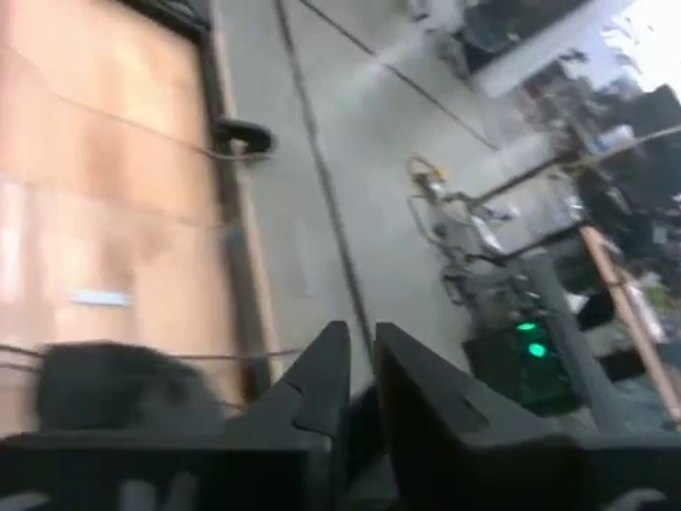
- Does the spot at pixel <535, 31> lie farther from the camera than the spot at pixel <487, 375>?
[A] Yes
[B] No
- [A]
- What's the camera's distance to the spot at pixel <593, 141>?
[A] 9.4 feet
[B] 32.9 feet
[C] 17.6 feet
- [A]
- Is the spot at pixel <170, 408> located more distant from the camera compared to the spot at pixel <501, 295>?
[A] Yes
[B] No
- [B]
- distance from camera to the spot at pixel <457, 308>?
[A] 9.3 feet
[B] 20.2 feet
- [A]
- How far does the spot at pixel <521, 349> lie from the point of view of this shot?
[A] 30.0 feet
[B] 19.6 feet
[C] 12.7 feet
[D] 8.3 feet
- [D]
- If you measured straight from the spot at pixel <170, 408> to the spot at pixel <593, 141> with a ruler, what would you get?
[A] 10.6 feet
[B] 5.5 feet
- [A]
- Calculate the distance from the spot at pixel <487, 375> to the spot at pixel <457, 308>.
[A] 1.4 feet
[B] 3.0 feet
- [A]
